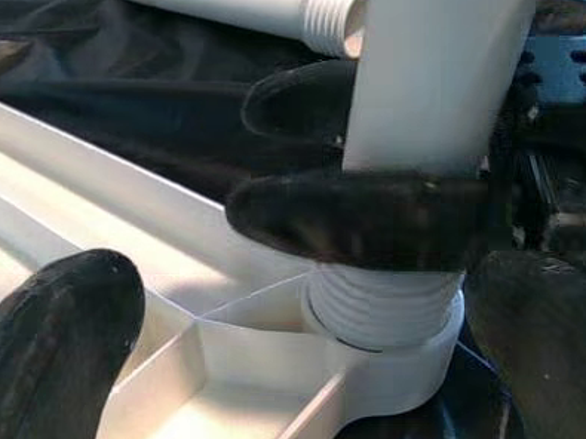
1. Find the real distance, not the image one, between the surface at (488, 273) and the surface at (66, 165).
24 centimeters
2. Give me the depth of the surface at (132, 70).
40 centimeters
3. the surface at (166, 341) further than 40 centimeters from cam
no
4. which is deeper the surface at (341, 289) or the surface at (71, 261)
the surface at (341, 289)
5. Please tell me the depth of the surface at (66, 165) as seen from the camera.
28 centimeters
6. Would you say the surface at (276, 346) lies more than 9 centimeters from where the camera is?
yes
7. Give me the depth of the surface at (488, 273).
10 centimeters
